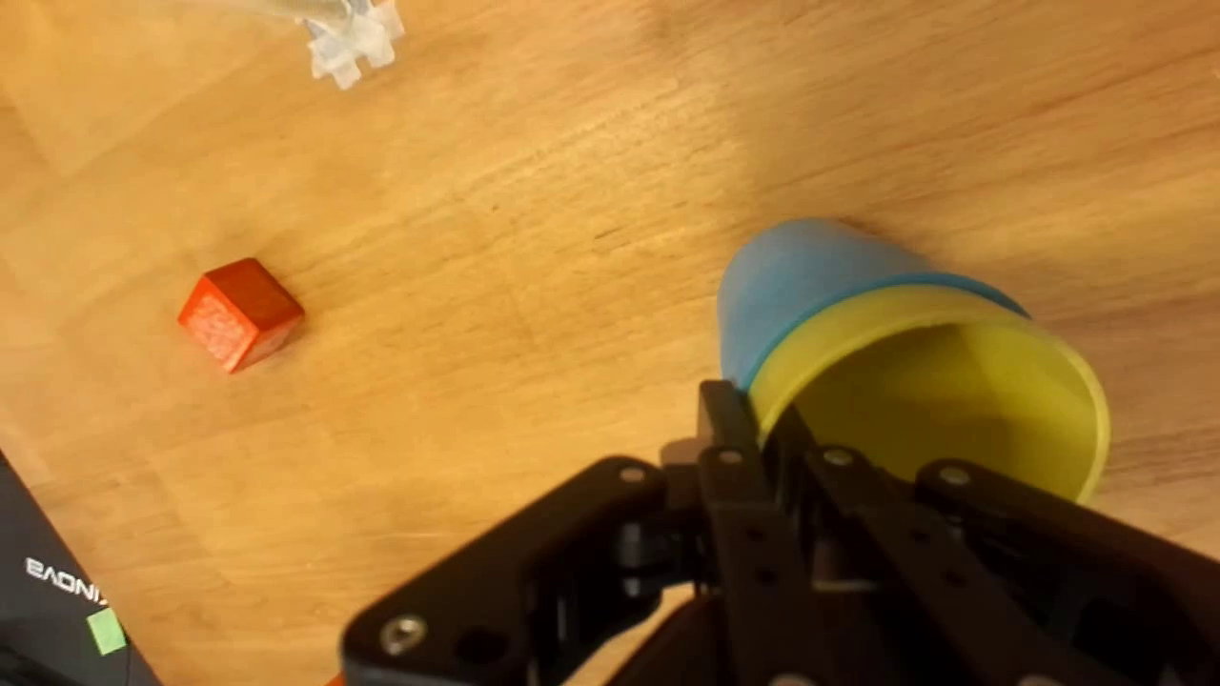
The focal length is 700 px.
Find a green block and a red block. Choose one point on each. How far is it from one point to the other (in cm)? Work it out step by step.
Green block: pixel (108, 646), depth ≈ 131.2 cm
Red block: pixel (239, 315), depth ≈ 31.1 cm
Offset in the image plane ≈ 97.0 cm
Depth offset = 131.2 - 31.1 = 100.1 cm
Distance = √(offset in the image plane² + depth offset²) = √(97.0² + 100.1²) = 139.4 cm
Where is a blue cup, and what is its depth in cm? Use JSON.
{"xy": [811, 263], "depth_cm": 18.0}
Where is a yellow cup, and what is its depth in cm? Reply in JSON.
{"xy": [921, 374], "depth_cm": 18.8}
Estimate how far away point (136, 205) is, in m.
0.346
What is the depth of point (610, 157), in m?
0.254
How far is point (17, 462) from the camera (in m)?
0.482
